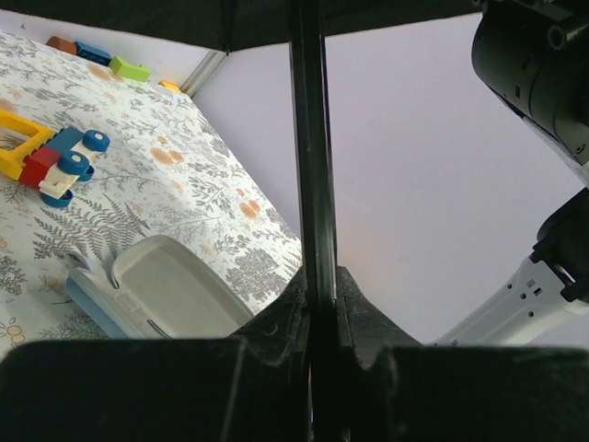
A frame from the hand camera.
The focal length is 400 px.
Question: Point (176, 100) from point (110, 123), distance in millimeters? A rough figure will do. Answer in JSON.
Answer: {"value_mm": 272}

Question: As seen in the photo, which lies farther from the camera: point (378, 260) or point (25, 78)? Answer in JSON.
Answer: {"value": "point (378, 260)"}

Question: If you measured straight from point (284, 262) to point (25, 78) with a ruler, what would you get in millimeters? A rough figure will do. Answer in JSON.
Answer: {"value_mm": 470}

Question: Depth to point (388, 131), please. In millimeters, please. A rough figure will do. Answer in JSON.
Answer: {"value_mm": 787}

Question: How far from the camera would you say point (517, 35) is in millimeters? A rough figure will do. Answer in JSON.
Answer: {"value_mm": 172}

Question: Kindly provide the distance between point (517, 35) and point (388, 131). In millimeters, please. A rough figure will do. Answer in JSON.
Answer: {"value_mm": 629}

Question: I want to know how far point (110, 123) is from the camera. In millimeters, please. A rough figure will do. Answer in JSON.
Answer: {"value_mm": 645}

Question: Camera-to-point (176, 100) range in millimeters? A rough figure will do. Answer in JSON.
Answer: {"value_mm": 892}

